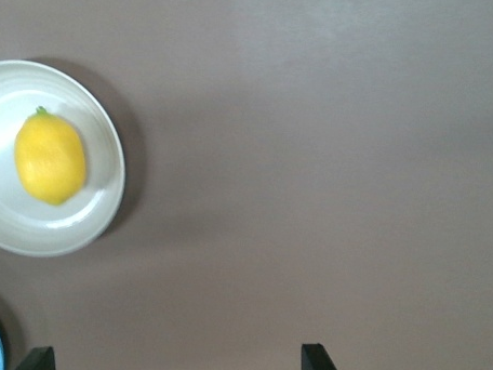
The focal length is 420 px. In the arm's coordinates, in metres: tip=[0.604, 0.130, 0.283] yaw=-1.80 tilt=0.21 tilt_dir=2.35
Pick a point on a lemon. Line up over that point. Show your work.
Lemon: pixel (49, 153)
Where the gripper would land: (223, 178)
Gap right in the image ≈ -0.151 m
Gap up in the image ≈ 0.039 m
Image right, in the arm's axes = (cos(yaw), sin(yaw)) = (cos(-1.80), sin(-1.80)) = (-0.227, -0.974)
Image up, in the arm's axes = (-sin(yaw), cos(yaw)) = (0.974, -0.227)
Move = gap right · image right + gap up · image up = -0.151 · (-0.227, -0.974) + 0.039 · (0.974, -0.227) = (0.072, 0.138) m
Target = tip + move = (0.604, 0.130) + (0.072, 0.138) = (0.676, 0.268) m
Length of the move = √(0.072² + 0.138²) = 0.156 m
Lined up before the move (within 0.02 m)? 0.156 ≥ 0.02, so no
